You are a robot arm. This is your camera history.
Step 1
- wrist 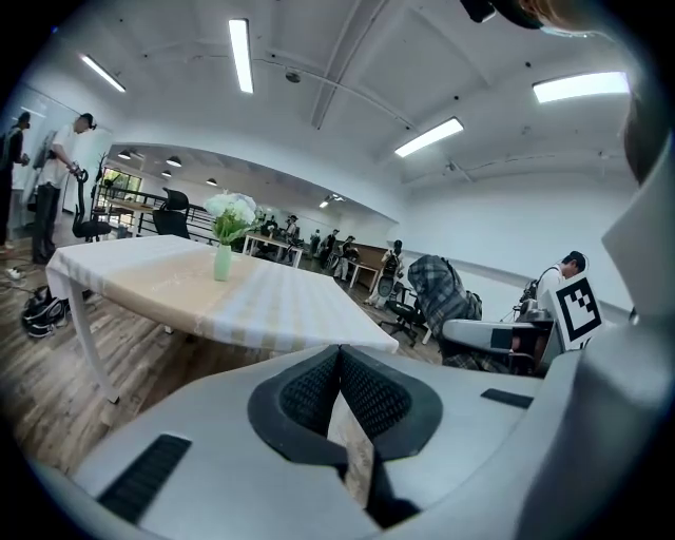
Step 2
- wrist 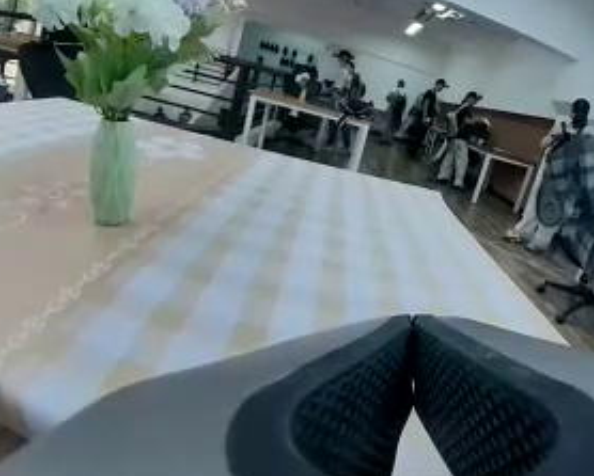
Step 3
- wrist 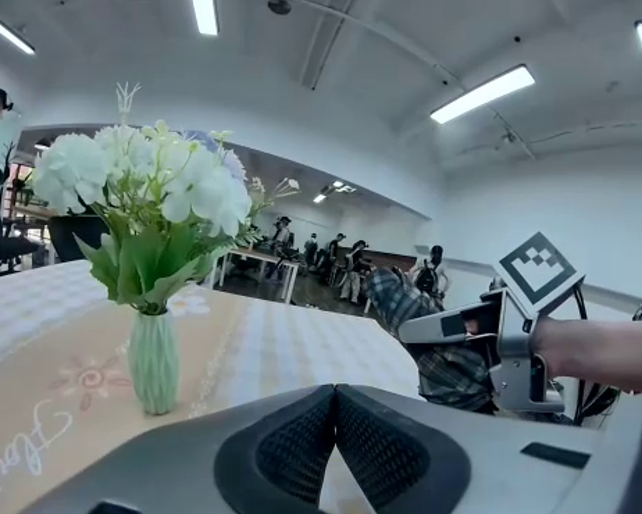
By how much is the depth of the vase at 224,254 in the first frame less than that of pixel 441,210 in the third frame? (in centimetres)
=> 461 centimetres
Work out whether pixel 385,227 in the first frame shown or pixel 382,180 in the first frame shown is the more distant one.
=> pixel 385,227 in the first frame shown
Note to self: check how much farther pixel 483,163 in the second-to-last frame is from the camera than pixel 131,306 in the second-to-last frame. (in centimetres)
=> roughly 502 centimetres
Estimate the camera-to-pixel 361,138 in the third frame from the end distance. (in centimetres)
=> roughly 415 centimetres
